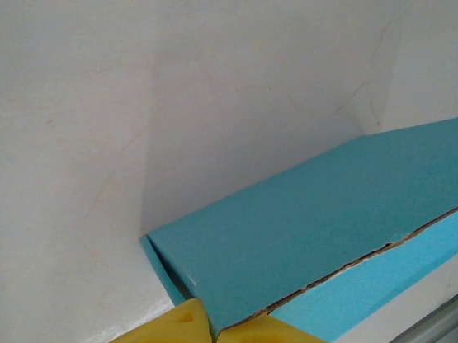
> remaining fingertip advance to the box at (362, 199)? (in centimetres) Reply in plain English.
The along-axis distance from the fingertips to the box at (362, 199) works out to 4.7 centimetres.
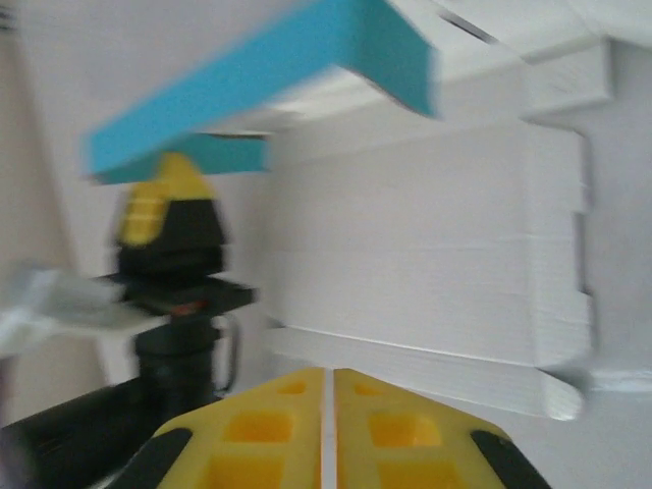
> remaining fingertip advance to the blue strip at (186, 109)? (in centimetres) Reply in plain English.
The along-axis distance from the fingertips to the blue strip at (186, 109) works out to 8.4 centimetres.
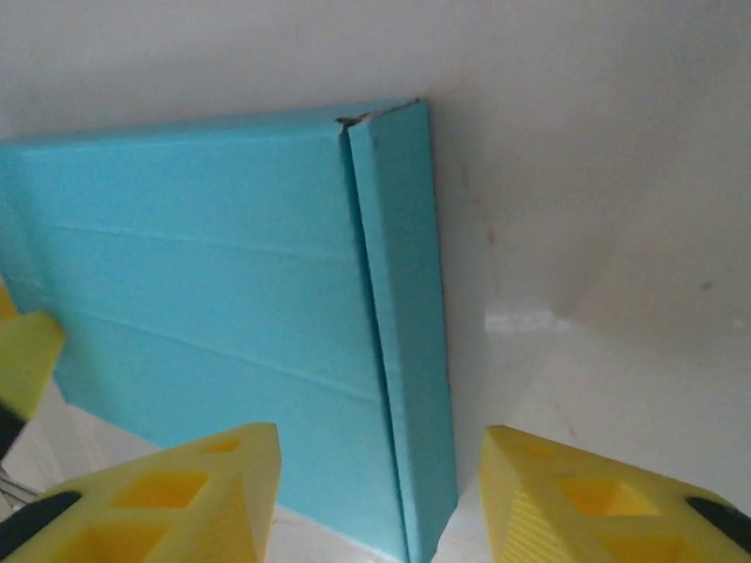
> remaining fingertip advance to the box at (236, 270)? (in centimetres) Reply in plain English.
The along-axis distance from the fingertips to the box at (236, 270) works out to 3.8 centimetres.
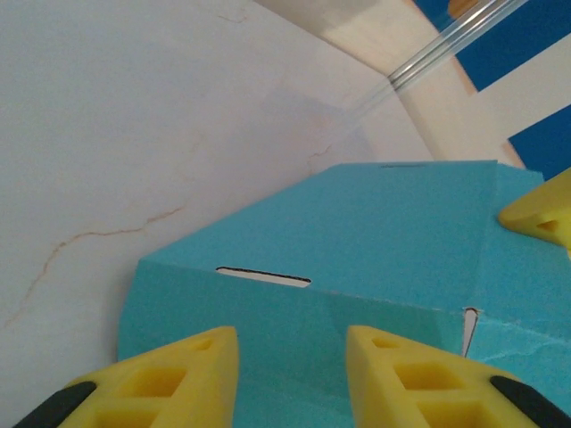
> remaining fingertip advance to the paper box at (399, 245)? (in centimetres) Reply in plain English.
The along-axis distance from the fingertips to the paper box at (399, 245) works out to 4.6 centimetres.
